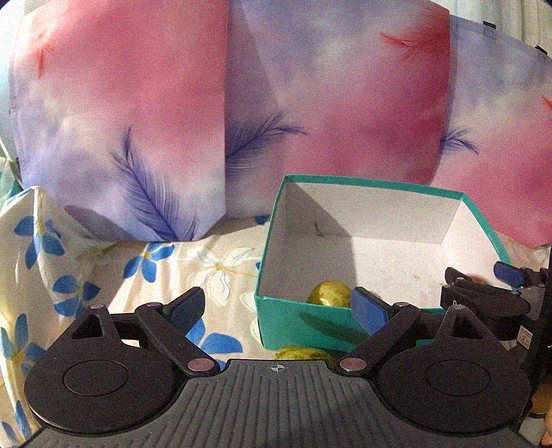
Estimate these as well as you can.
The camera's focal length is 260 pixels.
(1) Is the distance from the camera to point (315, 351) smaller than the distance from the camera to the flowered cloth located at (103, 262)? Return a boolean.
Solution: true
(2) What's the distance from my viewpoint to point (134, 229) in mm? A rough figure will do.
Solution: 383 millimetres
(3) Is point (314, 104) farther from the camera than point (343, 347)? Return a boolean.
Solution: true
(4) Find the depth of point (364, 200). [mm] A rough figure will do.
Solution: 356 millimetres
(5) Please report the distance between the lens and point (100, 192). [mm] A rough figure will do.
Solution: 346 millimetres
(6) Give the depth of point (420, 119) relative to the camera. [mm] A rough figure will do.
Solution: 367 millimetres
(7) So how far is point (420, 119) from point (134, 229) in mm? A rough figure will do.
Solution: 521 millimetres
